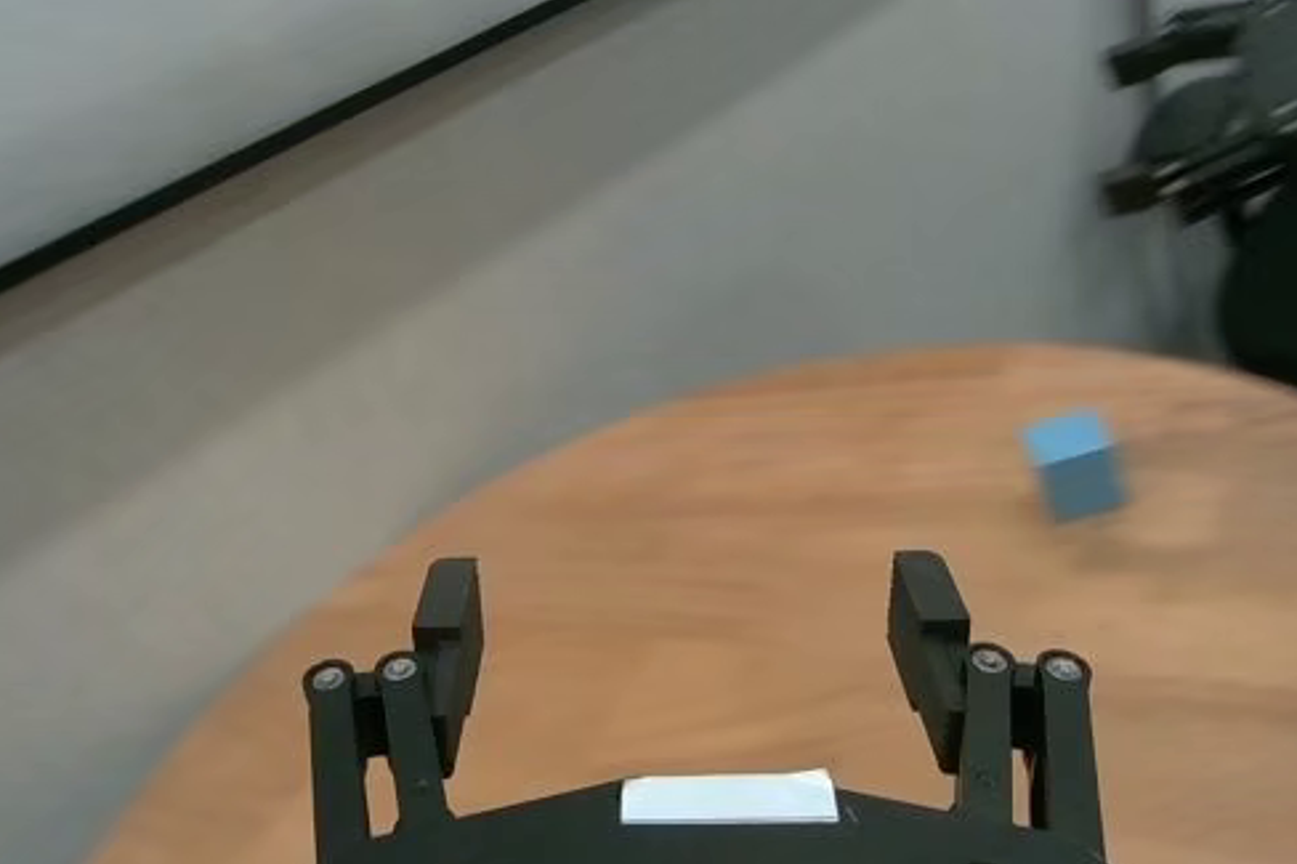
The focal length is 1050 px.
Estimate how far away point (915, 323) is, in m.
1.00
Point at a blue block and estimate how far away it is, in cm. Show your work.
Position in the image: (1075, 466)
Edges: (1060, 415), (1092, 517)
Apparent span = √((1092 - 1060)² + (517 - 415)²) = 107 px
True span ≈ 4.2 cm
Distance from the camera = focal length × true span / apparent span = 1050 × 4.2 / 107 = 41.2 cm
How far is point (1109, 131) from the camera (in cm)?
128.3
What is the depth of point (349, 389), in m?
0.62
